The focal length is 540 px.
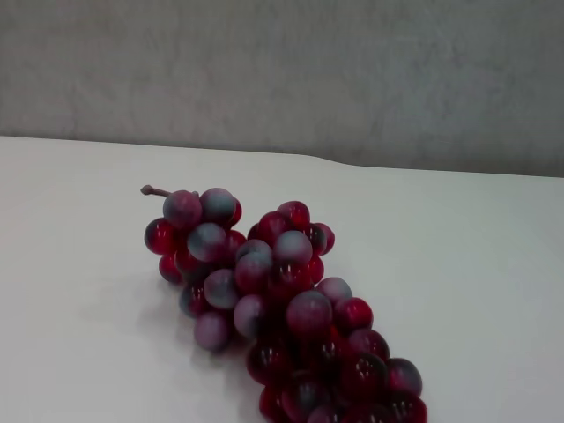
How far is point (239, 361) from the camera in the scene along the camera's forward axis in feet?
0.789

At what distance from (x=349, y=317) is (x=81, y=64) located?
0.382m

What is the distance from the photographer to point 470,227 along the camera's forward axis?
0.392m

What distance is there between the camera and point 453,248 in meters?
0.360

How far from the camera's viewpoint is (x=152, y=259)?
316 mm

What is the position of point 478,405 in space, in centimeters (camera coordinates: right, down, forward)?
(8.5, 8.1, 22.8)

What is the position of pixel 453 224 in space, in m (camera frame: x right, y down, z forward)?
(0.130, 0.008, 0.395)

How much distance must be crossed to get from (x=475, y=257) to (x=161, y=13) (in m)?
0.324

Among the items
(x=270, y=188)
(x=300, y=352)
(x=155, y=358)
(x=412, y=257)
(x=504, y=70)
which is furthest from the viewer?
(x=504, y=70)

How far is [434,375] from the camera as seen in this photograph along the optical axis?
0.796ft

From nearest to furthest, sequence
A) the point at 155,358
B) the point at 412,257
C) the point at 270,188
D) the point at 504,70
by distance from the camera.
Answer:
the point at 155,358 → the point at 412,257 → the point at 270,188 → the point at 504,70

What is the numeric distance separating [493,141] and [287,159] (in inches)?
8.18

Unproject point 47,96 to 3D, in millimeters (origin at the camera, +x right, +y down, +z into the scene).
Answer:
(-208, -107, 492)

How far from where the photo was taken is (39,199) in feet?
1.248

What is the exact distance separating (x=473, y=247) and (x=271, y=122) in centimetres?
23.2

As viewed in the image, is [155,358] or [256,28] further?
[256,28]

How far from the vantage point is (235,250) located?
243 mm

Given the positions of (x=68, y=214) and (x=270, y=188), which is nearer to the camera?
(x=68, y=214)

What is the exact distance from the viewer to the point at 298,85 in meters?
0.499

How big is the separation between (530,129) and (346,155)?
0.589ft

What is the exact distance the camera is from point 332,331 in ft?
0.651

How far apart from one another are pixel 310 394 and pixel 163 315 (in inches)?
4.37

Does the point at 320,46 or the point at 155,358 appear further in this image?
the point at 320,46
